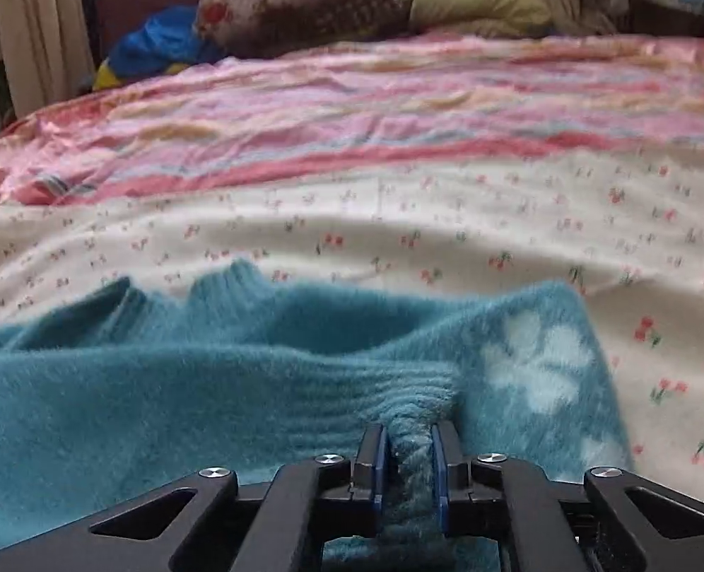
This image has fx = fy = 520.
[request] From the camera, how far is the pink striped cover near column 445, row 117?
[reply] The depth is 0.502 metres.
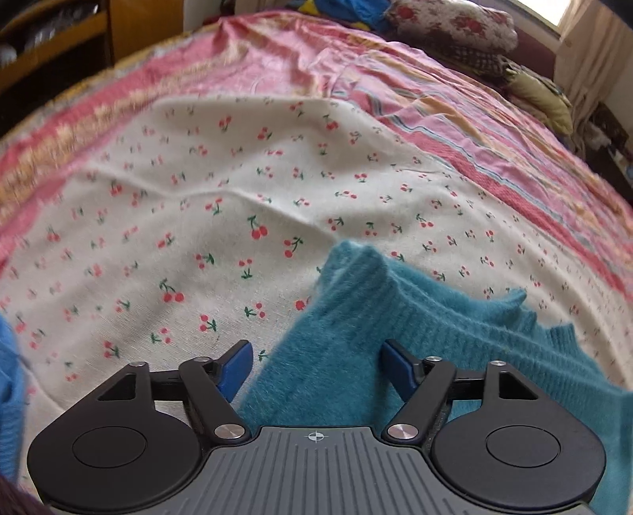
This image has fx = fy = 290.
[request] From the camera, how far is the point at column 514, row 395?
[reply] The depth is 0.068 metres.
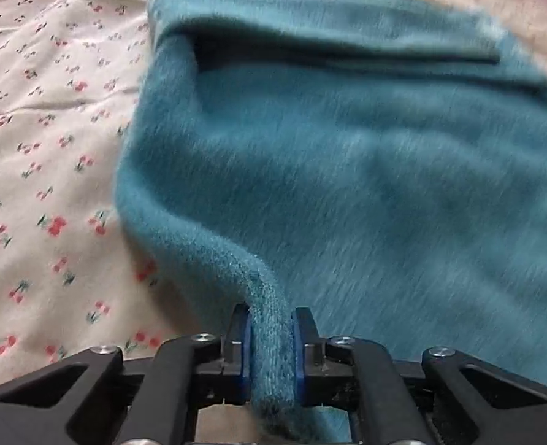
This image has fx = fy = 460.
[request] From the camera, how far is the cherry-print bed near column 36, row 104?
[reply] The depth is 0.314 metres.
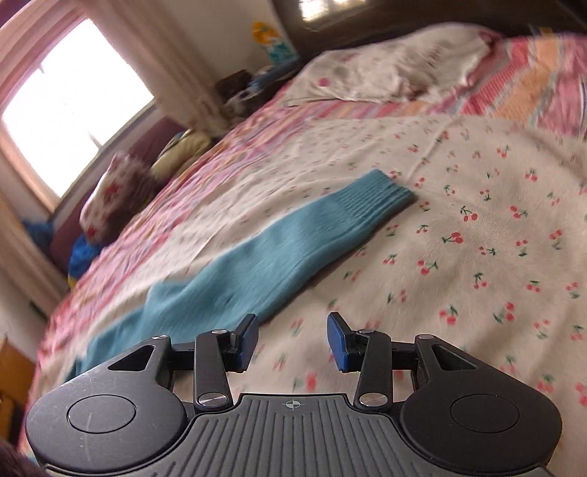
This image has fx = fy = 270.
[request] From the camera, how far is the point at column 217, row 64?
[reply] The depth is 1.710 metres.
